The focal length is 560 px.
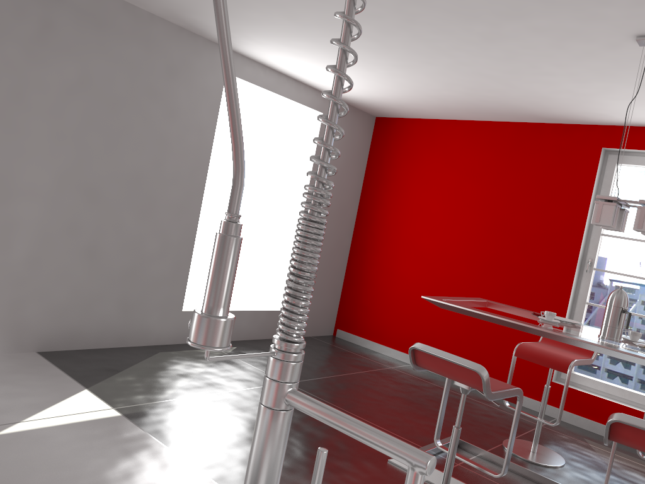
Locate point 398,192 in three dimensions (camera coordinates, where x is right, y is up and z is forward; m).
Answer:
(0.84, 0.55, 6.19)

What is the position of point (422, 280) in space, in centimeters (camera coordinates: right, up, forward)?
(105, -41, 589)

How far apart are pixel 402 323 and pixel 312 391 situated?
192 cm

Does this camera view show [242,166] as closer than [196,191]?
Yes

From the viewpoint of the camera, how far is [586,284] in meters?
4.95

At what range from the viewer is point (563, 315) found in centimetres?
495

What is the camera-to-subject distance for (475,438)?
399cm

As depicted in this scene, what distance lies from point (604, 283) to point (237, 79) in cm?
370

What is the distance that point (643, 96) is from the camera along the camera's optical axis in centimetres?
391

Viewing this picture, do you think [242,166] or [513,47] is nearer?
[242,166]

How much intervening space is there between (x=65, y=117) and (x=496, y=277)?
3958 mm

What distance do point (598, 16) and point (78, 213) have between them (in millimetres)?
3523

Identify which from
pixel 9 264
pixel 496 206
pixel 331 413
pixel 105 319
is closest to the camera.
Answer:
pixel 331 413

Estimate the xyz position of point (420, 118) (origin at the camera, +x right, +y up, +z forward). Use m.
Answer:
(1.07, 1.34, 6.09)

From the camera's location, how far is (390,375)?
17.3ft

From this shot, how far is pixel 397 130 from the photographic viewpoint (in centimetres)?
626

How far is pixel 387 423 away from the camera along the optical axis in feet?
12.9

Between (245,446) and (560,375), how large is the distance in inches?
126

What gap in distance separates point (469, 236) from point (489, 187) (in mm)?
520

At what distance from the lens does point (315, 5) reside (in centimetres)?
343

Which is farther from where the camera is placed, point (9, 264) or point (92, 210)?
point (92, 210)

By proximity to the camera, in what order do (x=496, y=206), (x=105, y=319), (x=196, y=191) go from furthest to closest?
(x=496, y=206), (x=196, y=191), (x=105, y=319)

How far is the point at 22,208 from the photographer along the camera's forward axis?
376 centimetres
